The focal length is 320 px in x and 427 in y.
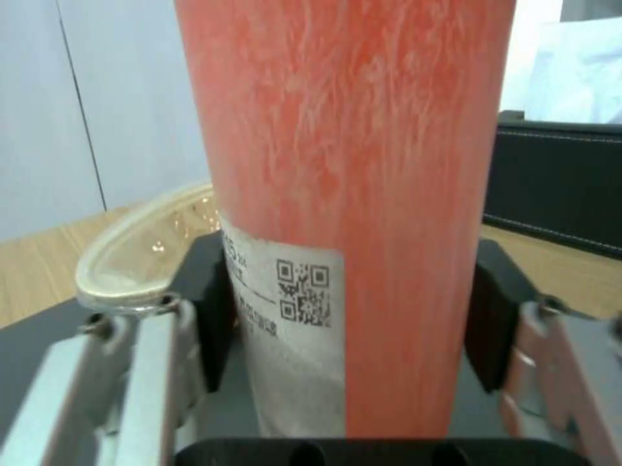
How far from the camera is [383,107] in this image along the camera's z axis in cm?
5.3

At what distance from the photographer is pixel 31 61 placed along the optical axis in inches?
29.16

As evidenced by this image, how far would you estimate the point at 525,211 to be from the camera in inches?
14.29

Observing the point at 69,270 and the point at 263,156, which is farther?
the point at 69,270

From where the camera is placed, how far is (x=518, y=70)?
0.473 meters

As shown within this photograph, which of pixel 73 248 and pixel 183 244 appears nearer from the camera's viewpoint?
pixel 183 244

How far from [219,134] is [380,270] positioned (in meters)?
0.040

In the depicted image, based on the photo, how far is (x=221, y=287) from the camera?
0.102m

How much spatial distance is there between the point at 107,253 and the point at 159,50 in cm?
85.4

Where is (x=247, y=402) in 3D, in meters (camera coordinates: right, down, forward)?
(-0.044, 0.087, 0.212)

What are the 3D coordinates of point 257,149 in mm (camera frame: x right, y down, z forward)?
(-11, -12, 62)

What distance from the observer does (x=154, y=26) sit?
0.903 metres

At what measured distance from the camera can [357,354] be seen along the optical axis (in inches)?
2.83

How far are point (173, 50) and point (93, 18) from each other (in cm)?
20.5

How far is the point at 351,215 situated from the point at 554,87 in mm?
440

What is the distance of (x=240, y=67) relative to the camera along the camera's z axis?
5.8 cm

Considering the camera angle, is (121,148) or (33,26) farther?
(121,148)
